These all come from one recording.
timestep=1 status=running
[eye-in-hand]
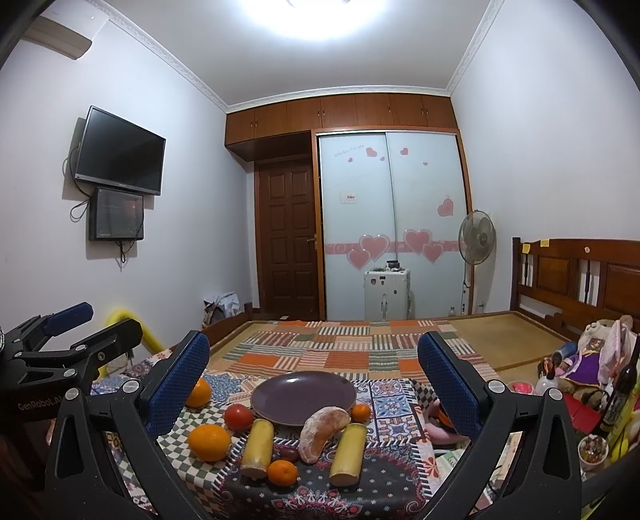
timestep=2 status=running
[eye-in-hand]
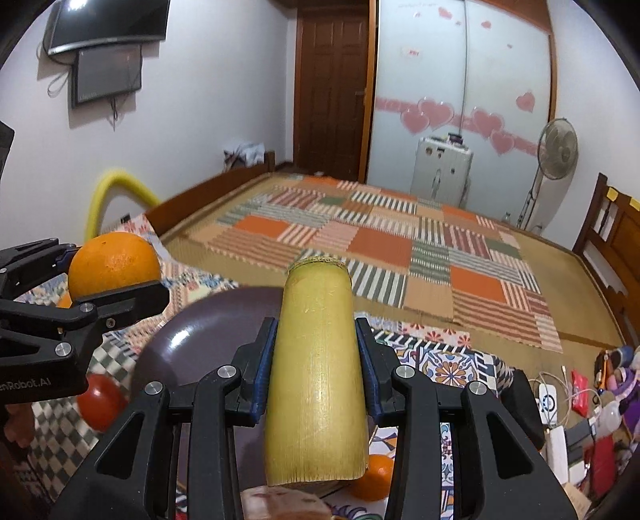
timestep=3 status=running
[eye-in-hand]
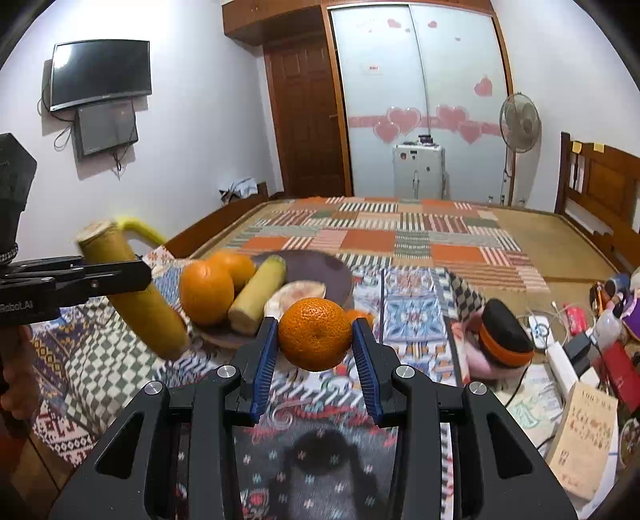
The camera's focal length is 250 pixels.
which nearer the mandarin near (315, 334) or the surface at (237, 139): mandarin near (315, 334)
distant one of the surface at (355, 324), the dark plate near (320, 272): dark plate near (320, 272)
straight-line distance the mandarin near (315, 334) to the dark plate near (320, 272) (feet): 0.7
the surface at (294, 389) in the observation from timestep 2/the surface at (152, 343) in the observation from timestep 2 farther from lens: surface at (152, 343) in the observation from timestep 2
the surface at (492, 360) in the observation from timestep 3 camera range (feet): 1.0
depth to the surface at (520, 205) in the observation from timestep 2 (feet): 4.7
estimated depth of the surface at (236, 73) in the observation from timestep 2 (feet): 4.8
